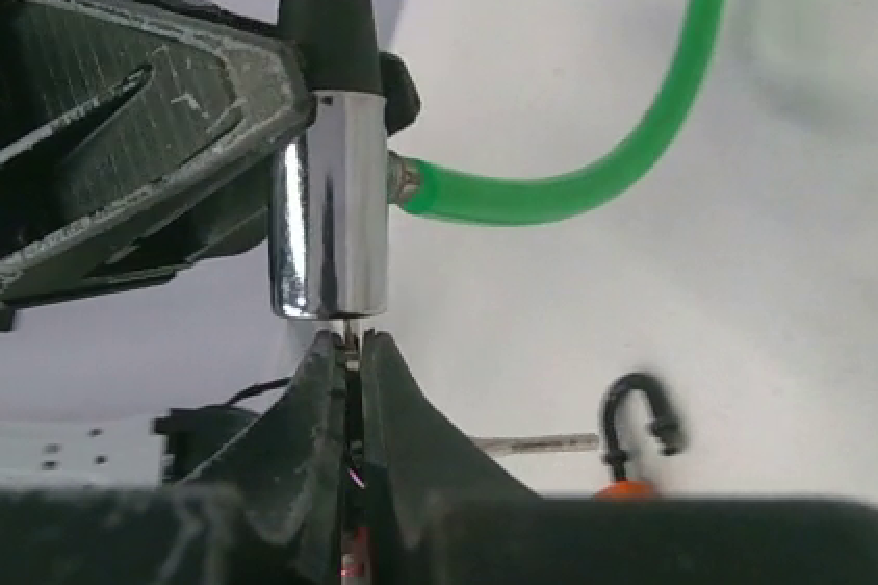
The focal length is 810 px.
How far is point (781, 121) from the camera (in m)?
0.273
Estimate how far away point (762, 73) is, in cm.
28.4
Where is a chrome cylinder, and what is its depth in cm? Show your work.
Location: (331, 175)
Edges: (328, 92), (328, 319)
Span in pixels = 319 - 92 = 227 px
True span ≈ 3.7 cm
Distance from the camera = focal length × true span / span in pixels = 810 × 3.7 / 227 = 13.2 cm
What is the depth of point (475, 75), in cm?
51.5
